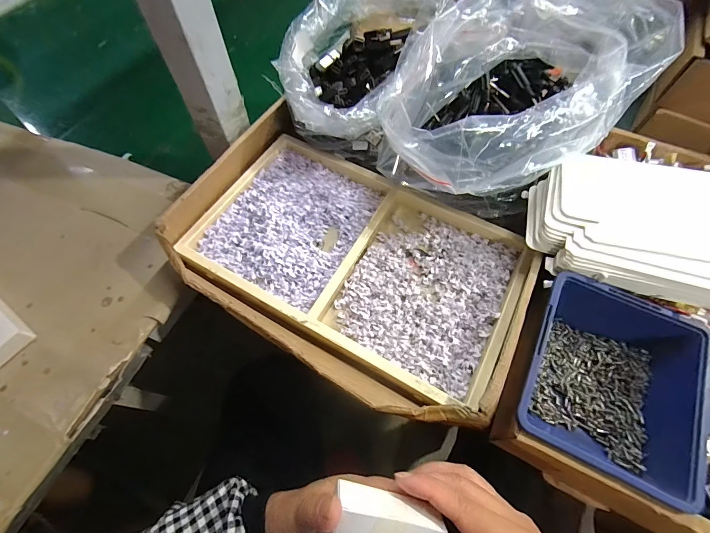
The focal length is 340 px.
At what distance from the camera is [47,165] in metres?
0.439

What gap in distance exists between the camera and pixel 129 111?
49.0 cm

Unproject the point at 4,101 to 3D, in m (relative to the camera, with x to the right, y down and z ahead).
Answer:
(-0.626, -0.295, 0.598)

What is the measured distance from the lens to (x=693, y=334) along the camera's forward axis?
274mm

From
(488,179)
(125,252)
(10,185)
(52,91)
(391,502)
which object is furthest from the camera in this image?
(52,91)

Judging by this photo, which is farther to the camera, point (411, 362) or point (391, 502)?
point (411, 362)

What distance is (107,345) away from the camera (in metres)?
0.327

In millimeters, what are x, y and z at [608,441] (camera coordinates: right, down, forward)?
(205, 142, 272)

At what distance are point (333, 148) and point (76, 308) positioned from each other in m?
0.320

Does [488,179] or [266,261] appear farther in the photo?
[266,261]

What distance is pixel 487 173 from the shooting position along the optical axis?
29.9cm

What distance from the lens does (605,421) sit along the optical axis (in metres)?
0.279

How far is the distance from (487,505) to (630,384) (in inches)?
7.19

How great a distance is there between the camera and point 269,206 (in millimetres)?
359

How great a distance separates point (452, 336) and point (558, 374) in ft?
0.325

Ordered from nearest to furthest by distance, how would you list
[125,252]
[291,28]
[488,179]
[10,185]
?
[488,179] < [291,28] < [125,252] < [10,185]

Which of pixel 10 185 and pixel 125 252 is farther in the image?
pixel 10 185

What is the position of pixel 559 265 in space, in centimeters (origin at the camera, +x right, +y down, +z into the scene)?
(18.1, -0.1, 29.7)

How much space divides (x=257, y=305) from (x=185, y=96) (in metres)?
0.219

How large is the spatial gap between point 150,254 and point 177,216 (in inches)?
3.06

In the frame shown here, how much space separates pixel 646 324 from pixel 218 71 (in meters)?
0.455

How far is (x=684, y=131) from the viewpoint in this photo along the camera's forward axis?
40.6 cm

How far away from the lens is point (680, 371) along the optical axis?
0.882ft
